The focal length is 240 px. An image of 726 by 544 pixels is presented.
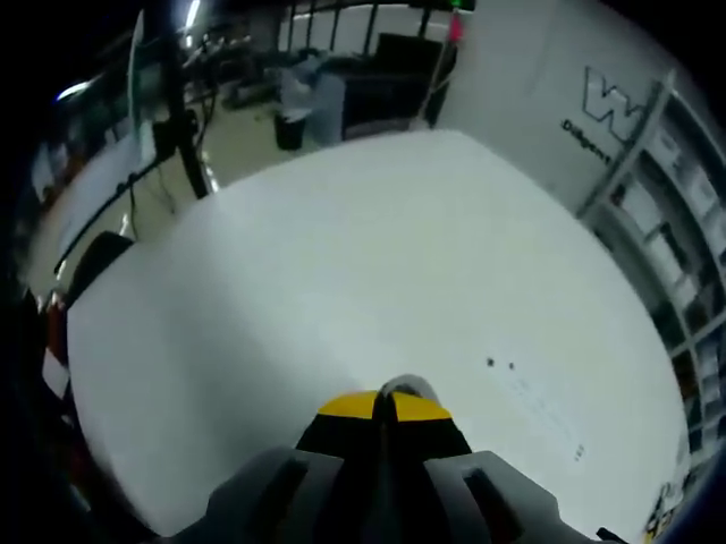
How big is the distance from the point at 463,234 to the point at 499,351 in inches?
7.64

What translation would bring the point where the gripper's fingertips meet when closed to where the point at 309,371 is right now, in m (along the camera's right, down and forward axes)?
(-0.079, 0.033, 0.094)

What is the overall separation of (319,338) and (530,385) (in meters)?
0.267

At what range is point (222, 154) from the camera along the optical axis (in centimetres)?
162.2

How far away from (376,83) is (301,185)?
5.830ft

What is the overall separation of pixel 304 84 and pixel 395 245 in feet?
6.793

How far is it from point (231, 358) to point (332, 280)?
0.148 metres

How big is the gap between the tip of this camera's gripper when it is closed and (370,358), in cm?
11.6

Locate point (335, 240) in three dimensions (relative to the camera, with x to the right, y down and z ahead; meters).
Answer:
(-0.056, -0.056, 0.315)

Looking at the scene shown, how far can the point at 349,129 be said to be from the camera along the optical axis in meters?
1.689

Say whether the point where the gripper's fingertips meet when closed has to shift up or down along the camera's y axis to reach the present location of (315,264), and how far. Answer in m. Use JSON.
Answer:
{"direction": "up", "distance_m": 0.078}

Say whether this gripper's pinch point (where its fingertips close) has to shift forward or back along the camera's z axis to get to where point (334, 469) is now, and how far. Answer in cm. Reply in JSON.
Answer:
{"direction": "back", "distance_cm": 7.0}

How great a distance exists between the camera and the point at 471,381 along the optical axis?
0.239m

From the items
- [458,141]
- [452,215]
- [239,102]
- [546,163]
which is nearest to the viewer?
[452,215]

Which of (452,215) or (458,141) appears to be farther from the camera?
(458,141)

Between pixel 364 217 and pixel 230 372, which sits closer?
pixel 230 372

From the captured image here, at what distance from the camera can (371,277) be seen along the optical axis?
29.3cm

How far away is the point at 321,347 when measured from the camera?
23.7 cm

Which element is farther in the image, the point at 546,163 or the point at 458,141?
the point at 546,163

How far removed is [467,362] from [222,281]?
12.19 inches

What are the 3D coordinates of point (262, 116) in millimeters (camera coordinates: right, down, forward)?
(-1337, -1949, 2077)

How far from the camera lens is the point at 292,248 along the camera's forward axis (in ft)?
0.974

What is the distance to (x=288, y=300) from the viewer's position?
0.259m

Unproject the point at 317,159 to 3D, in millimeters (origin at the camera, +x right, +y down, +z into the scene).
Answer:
(-120, -247, 425)

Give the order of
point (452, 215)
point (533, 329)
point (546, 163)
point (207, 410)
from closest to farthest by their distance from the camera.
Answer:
1. point (207, 410)
2. point (533, 329)
3. point (452, 215)
4. point (546, 163)

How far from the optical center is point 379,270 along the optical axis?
0.300m

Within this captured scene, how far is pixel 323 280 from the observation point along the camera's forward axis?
0.280 metres
